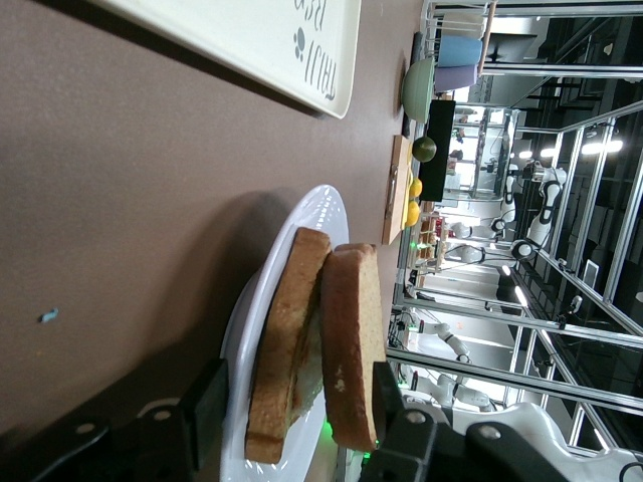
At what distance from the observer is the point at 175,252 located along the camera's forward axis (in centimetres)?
15.9

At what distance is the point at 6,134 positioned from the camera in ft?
0.299

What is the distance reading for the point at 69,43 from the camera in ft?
0.338

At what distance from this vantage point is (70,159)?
10.8 centimetres

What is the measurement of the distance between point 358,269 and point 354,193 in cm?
31.0

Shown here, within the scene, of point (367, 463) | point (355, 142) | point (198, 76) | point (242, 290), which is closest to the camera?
point (367, 463)

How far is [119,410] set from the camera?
14.0 centimetres

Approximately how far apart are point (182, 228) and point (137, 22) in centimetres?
7.5

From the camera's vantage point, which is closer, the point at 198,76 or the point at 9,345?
the point at 9,345

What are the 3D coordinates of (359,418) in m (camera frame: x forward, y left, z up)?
(0.176, -0.016, -0.079)

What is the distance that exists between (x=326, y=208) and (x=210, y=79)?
0.352 feet

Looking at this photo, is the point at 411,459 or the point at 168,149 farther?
the point at 168,149

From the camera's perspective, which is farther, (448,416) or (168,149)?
(448,416)

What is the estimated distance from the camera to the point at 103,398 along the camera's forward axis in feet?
0.433

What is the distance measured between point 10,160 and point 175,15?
3.03 inches

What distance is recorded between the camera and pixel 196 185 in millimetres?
167

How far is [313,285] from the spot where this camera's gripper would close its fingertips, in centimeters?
5.2

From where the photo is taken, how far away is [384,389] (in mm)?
133

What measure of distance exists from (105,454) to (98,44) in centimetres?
11.5

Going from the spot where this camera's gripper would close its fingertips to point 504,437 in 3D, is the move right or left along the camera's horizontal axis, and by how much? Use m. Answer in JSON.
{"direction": "right", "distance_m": 0.058}

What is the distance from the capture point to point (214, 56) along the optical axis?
15.5 cm

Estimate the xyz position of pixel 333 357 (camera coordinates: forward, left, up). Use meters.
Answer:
(0.180, -0.004, -0.052)

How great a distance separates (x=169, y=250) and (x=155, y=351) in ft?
0.135

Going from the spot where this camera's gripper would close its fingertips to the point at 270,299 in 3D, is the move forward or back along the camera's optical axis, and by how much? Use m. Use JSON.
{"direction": "forward", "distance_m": 0.021}

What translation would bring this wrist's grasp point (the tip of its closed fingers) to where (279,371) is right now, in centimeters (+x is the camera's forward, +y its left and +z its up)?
(2.0, 1.1, 0.3)

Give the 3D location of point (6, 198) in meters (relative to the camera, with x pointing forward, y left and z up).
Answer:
(0.093, 0.077, 0.011)

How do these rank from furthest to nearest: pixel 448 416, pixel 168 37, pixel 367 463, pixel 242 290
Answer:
pixel 448 416, pixel 242 290, pixel 168 37, pixel 367 463
